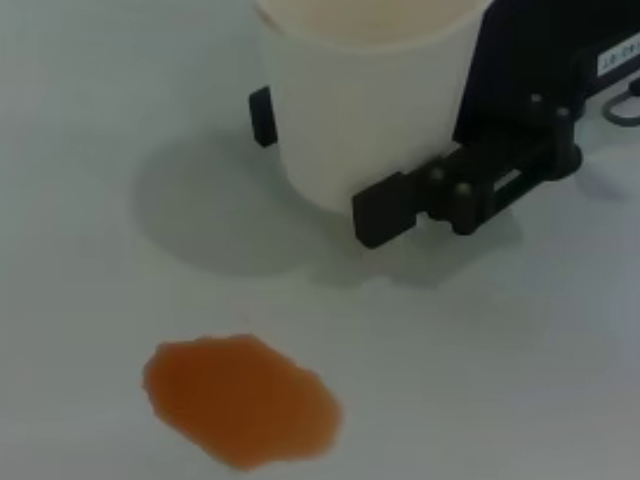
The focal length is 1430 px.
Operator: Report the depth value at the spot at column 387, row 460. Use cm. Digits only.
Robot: 40.5
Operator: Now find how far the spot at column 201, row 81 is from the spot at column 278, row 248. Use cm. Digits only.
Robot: 9.5
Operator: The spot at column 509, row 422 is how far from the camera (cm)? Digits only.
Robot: 42.4
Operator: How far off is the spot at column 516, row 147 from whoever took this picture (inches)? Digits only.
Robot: 17.4
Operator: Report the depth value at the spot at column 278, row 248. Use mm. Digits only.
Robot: 465
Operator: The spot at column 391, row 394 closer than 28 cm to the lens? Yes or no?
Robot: No
